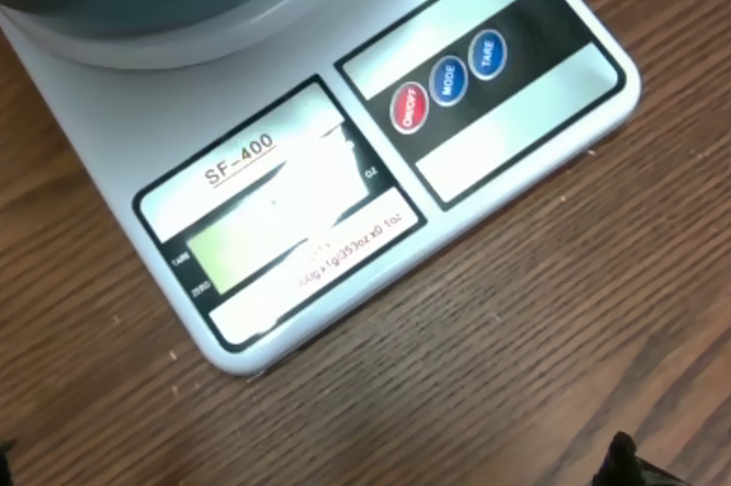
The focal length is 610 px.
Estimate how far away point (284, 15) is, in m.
0.174
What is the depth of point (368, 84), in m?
0.180
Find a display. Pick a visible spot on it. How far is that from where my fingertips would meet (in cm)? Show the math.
Where the fingertips would meet: pixel (306, 481), depth ≈ 9.5 cm
Display: pixel (282, 207), depth ≈ 17.6 cm
Forward = object depth − fingertip depth = 17.6 − 9.5 = 8.1 cm
Right of the fingertips ≈ -0.8 cm
Down from the fingertips ≈ -5.1 cm
Distance = √(forward² + right² + down²) = √(8.1² + (-0.8)² + (-5.1)²) = 9.6 cm
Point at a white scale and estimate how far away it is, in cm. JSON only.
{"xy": [295, 161], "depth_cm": 17.7}
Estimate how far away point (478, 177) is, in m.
0.174
